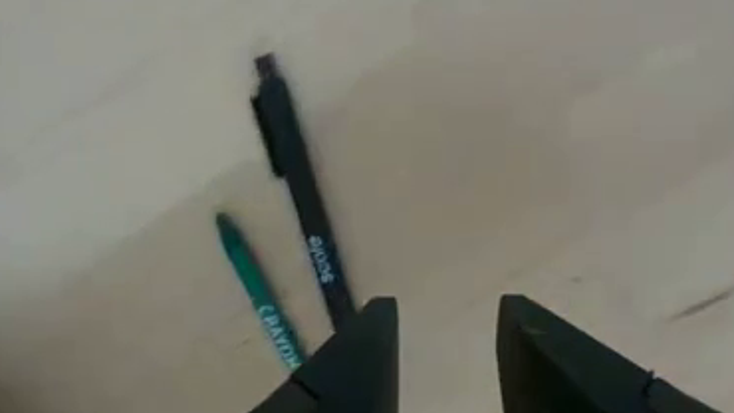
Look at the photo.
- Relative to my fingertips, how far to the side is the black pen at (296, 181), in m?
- 0.042m left.
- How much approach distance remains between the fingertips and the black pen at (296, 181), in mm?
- 125mm.
